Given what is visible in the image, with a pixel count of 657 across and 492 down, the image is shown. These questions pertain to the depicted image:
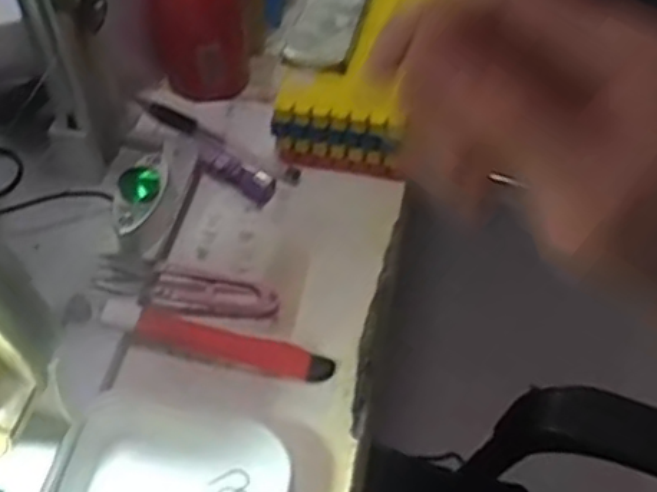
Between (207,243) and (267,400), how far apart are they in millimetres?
107

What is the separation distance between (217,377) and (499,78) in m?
0.240

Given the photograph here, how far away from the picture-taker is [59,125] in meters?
0.451

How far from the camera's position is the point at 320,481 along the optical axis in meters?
0.407

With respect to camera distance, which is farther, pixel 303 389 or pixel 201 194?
pixel 201 194

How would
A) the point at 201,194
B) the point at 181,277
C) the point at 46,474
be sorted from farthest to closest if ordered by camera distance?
the point at 201,194
the point at 181,277
the point at 46,474

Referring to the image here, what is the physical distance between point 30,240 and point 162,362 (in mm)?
107

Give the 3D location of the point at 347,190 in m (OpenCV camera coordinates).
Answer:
(0.011, -0.035, 0.512)

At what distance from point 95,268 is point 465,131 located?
247 millimetres

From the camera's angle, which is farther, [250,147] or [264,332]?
[250,147]

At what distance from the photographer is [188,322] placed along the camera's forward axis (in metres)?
0.437

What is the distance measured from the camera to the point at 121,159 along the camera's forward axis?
0.491 meters

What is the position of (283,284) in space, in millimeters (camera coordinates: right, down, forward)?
(-26, 22, 464)

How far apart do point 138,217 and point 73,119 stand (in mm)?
70

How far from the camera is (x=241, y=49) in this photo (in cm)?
53.6

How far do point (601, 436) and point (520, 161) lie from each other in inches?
13.07

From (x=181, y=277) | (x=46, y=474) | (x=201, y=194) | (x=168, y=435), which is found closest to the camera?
(x=46, y=474)

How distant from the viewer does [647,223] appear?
11.38 inches

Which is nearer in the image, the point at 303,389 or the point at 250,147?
the point at 303,389

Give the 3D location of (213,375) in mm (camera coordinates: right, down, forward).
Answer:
(-61, 67, 429)

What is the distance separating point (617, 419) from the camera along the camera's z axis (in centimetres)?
55.2

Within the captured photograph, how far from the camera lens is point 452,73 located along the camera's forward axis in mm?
254

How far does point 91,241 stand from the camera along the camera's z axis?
0.448 m
